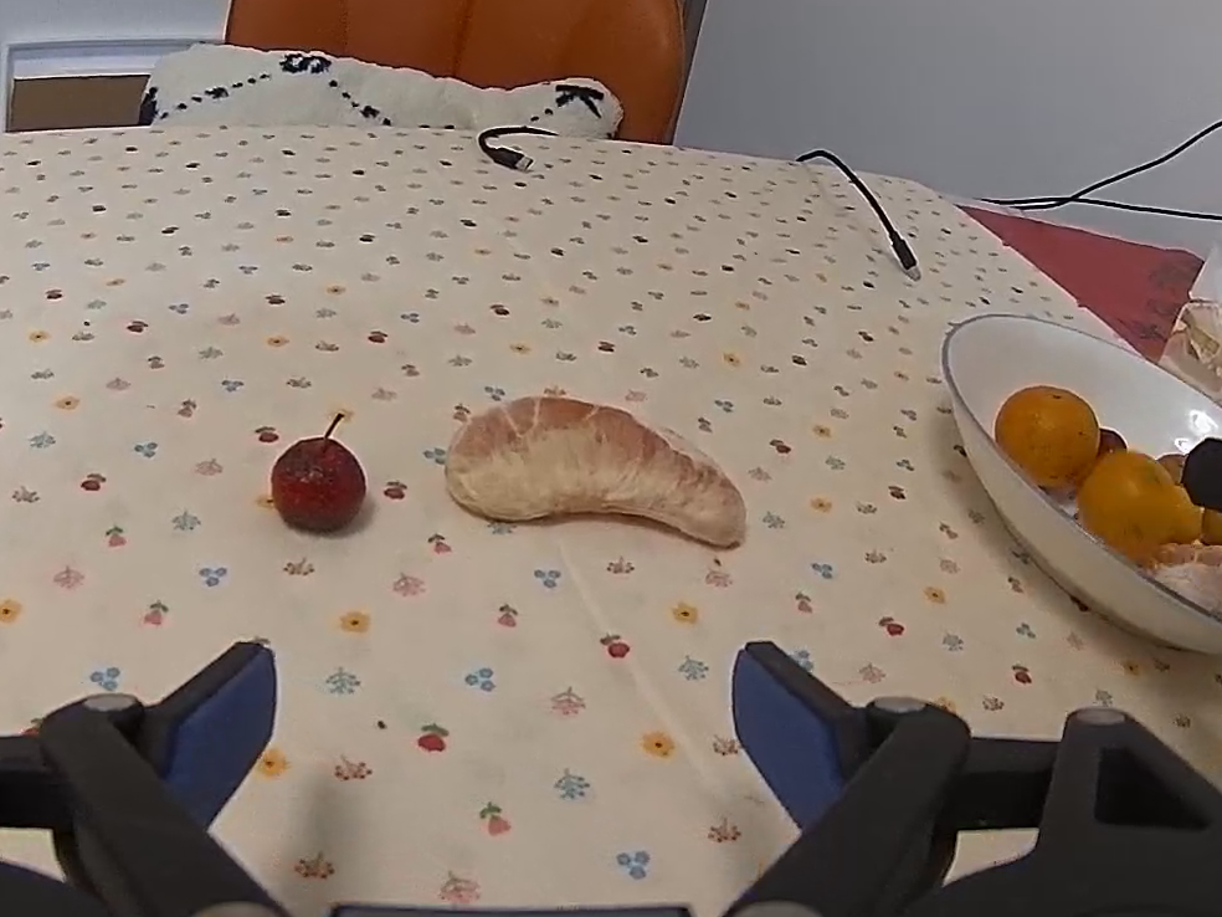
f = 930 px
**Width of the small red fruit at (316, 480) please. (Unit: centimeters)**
2.5 cm.

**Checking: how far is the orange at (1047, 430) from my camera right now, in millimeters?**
300 mm.

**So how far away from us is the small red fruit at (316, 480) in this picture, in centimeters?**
23.9 cm.

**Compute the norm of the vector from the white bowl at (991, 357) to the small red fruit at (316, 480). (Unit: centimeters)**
28.4 cm.

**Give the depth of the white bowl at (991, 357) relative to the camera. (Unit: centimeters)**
35.5 cm.

